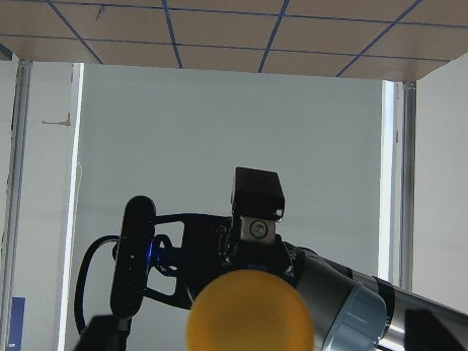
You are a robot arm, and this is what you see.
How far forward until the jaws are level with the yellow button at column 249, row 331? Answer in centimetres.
about 5.2 centimetres
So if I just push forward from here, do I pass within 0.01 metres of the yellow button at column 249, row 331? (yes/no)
no
